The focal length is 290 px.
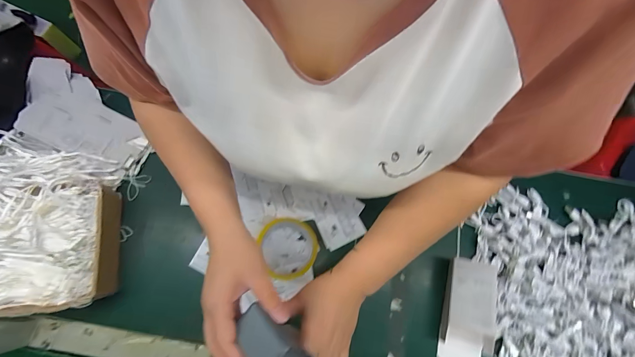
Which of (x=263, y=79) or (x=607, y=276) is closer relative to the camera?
(x=263, y=79)

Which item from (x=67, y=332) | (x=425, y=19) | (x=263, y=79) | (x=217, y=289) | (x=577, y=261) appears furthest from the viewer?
(x=577, y=261)

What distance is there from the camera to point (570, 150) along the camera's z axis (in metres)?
0.25

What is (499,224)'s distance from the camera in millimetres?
513

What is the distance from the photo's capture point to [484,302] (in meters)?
0.43

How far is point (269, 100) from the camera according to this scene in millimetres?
233

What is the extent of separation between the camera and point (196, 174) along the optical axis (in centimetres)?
30.9

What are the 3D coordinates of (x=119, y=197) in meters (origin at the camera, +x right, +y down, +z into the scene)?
(-0.335, 0.032, 0.493)

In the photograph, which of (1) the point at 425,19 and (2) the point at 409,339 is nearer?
(1) the point at 425,19

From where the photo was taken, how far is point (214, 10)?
0.607 feet

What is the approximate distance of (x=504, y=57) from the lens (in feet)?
0.55

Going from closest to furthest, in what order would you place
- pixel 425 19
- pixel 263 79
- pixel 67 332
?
pixel 425 19 → pixel 263 79 → pixel 67 332

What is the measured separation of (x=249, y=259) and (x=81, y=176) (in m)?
0.39

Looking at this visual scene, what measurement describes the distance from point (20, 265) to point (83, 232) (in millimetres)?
111

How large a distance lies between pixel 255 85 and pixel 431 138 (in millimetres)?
142

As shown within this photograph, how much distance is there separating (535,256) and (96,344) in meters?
0.72

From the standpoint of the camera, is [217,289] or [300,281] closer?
[217,289]

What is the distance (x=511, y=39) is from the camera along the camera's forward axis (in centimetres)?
16.1

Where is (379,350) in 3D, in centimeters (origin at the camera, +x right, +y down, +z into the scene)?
(9.8, 27.0, 45.8)

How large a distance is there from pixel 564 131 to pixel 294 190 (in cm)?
38.0

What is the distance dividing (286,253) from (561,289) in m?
0.44

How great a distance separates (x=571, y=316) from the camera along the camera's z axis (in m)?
0.46

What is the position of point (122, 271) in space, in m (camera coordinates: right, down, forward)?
(-0.317, 0.151, 0.473)
